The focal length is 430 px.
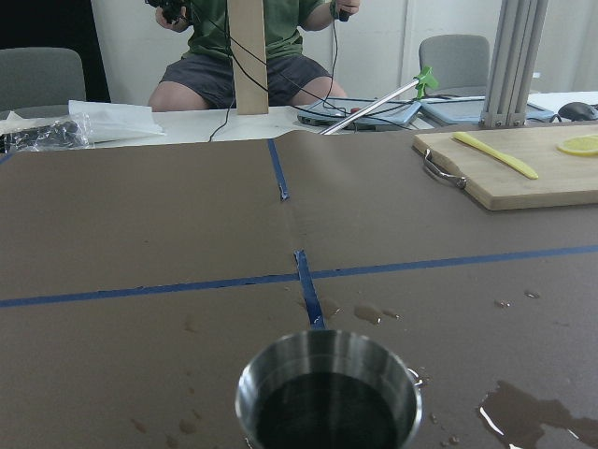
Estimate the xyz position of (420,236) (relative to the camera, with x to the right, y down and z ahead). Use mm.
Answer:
(117, 9, 421)

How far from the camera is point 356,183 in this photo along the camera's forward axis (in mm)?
541

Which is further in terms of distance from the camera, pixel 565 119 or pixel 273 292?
pixel 565 119

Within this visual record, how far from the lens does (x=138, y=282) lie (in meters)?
0.364

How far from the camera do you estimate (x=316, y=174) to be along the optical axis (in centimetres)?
56.9

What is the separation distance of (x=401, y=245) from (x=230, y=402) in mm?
221

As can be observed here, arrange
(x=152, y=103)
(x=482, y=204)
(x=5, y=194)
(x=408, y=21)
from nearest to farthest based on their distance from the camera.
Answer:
(x=482, y=204)
(x=5, y=194)
(x=152, y=103)
(x=408, y=21)

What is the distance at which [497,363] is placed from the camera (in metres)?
0.275

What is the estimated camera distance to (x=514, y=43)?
0.670 metres

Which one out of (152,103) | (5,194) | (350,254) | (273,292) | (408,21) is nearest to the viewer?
(273,292)

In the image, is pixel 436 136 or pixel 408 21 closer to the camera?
pixel 436 136

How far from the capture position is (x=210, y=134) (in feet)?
3.692

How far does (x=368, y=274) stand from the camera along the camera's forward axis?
0.365 metres

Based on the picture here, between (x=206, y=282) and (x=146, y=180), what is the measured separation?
0.263 metres

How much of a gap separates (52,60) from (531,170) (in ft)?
6.891

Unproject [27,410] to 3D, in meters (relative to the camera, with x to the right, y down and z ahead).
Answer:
(-0.158, 0.107, 0.252)

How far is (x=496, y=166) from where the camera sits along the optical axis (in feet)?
1.746

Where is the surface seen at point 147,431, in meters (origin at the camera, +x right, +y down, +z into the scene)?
(-0.083, 0.112, 0.237)

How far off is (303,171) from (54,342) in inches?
14.35

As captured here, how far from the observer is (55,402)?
0.256 m

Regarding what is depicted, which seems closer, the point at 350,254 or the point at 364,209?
the point at 350,254

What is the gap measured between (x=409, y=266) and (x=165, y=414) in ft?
0.743

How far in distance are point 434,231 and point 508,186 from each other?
0.399 ft
